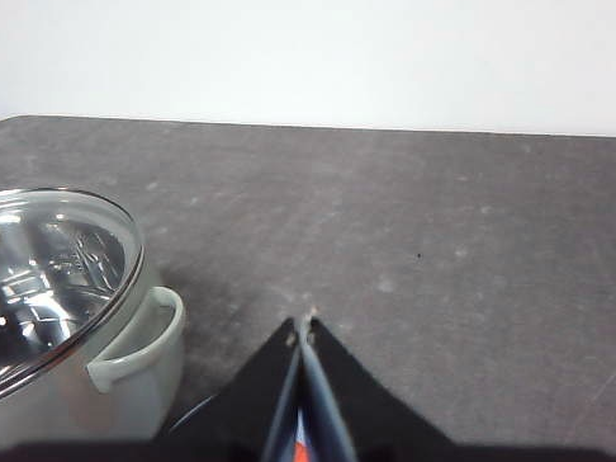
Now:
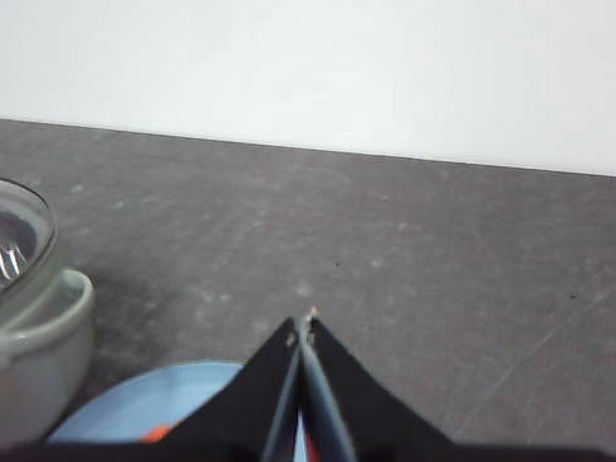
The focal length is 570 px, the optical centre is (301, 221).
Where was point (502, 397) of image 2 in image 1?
[611, 400]
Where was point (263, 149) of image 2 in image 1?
[330, 132]
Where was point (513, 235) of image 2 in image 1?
[610, 215]
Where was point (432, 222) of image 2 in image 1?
[518, 204]
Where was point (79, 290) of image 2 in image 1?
[170, 307]
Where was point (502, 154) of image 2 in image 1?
[590, 123]
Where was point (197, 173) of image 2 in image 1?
[266, 162]
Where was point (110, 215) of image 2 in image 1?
[186, 211]
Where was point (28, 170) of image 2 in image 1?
[104, 169]
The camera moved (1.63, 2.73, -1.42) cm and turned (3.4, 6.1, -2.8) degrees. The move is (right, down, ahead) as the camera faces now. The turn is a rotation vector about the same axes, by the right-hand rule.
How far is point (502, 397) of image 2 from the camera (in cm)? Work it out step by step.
Same point in image 1: (611, 400)
Lens distortion: small
Without the rotation = (611, 400) rotated by (-3.4, -6.1, 2.8) degrees = (532, 441)
Disparity in y = 441 - 397 = 44 px
Pixels from centre = 441 - 221 = 220 px
Depth = (focal length * move down - pixels from centre * move ahead) / disparity = (570 * 2.73 - 220 * (-1.42)) / 44 = (1556.1 - (-312.4)) / 44 = 1868.5 / 44 = 42.5 cm
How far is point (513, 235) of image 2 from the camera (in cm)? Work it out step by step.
Same point in image 1: (610, 215)
Lens distortion: small
Without the rotation = (610, 215) rotated by (-3.4, -6.1, 2.8) degrees = (535, 261)
Disparity in y = 261 - 235 = 26 px
Pixels from centre = 261 - 221 = 40 px
Depth = (focal length * move down - pixels from centre * move ahead) / disparity = (570 * 2.73 - 40 * (-1.42)) / 26 = (1556.1 - (-56.8)) / 26 = 1612.9 / 26 = 62.0 cm
